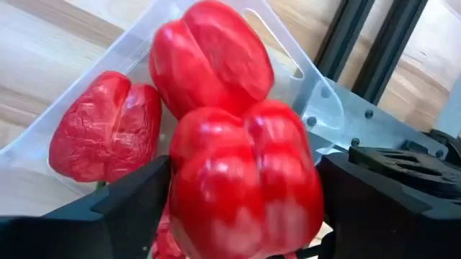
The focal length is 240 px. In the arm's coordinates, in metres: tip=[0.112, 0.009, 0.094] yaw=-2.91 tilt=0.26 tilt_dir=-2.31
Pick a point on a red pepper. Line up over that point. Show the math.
Red pepper: pixel (245, 191)
Going straight down, the gripper lands at: (251, 169)
Error right in the picture ≈ -0.010 m
Error up in the picture ≈ 0.003 m
Picture right, in the arm's axes = (cos(yaw), sin(yaw)) = (cos(-2.91), sin(-2.91)) = (-0.973, -0.230)
Picture up, in the arm's axes = (-sin(yaw), cos(yaw)) = (0.230, -0.973)
Move = error right × picture right + error up × picture up = -0.010 × (-0.973, -0.230) + 0.003 × (0.230, -0.973) = (0.010, -0.001) m
New position = tip + move = (0.112, 0.009) + (0.010, -0.001) = (0.122, 0.008) m
Distance to move = √(0.010² + (-0.001)²) = 0.010 m
Lined up already (within 0.02 m)? 0.010 < 0.02, so yes
